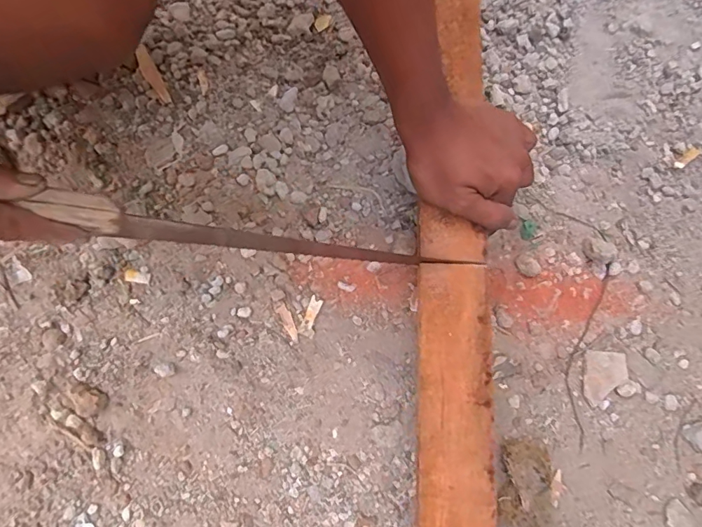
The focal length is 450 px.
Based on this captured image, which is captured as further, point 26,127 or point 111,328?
point 26,127

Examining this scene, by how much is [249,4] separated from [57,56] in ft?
1.00

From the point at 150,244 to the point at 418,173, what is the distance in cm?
26.2

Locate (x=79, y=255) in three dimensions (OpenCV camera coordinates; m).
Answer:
(-0.257, -0.008, 0.424)

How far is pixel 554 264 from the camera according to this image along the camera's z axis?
17.19 inches

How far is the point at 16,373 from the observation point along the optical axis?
39.8 centimetres

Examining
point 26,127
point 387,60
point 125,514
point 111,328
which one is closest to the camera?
point 387,60

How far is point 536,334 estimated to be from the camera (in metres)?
0.42

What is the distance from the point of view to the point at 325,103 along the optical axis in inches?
18.35

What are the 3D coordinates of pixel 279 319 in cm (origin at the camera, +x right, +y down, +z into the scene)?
(-6.6, 5.2, 41.0)

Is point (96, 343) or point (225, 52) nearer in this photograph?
point (96, 343)

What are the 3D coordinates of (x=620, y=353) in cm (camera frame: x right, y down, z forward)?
(24.9, 8.3, 41.4)

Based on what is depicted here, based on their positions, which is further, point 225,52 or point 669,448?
point 225,52

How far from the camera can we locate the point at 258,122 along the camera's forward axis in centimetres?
46.6

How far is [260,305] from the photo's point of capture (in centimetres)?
41.5

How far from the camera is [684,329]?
42.5 cm

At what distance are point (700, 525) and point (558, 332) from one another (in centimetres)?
19.1

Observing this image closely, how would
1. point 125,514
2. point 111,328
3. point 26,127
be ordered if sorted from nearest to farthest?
1. point 125,514
2. point 111,328
3. point 26,127

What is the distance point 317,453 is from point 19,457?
0.25 meters

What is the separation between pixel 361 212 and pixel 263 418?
0.690 ft

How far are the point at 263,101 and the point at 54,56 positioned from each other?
0.23 metres

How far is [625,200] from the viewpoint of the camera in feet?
1.49

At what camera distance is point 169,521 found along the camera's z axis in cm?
37.2
